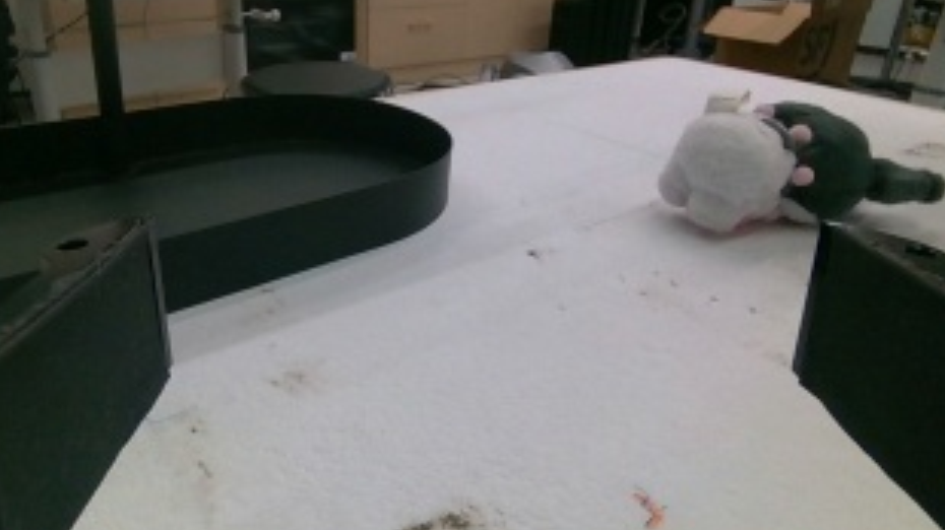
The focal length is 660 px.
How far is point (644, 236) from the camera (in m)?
0.31
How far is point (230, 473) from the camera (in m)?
0.17
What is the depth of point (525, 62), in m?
2.56
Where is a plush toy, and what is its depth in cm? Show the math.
Pixel: (772, 162)
Edges: (803, 105), (803, 220)
Apparent span = 220 - 105 = 115 px
Actual span ≈ 5.6 cm
Distance from the camera = focal length * actual span / apparent span = 660 * 5.6 / 115 = 32.1 cm
